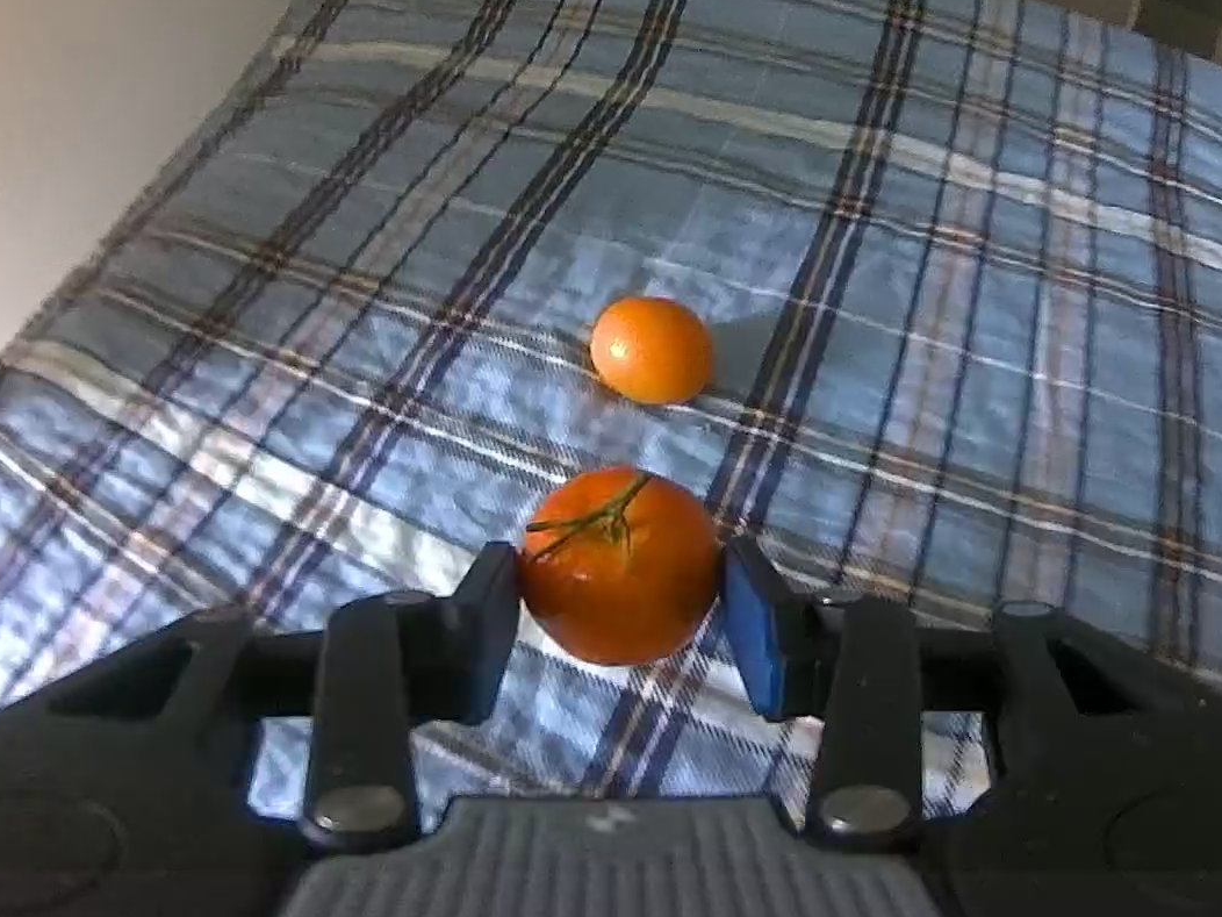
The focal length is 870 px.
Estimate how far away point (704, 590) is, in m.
0.129
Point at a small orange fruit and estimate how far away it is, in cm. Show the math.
Location: (648, 345)
Edges: (590, 350), (711, 350)
Span in pixels = 711 - 590 = 121 px
Real span ≈ 3.4 cm
Depth = focal length × real span / span in pixels = 870 × 3.4 / 121 = 24.4 cm
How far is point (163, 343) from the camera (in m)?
0.281
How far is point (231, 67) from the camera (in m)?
0.478
